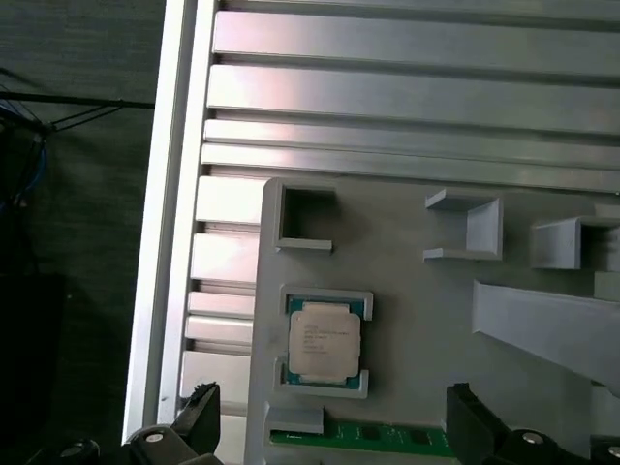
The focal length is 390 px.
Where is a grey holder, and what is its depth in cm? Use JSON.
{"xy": [586, 241], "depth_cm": 23.0}
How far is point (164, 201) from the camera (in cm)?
26.6
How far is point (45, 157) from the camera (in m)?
1.146
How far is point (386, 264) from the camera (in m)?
0.250
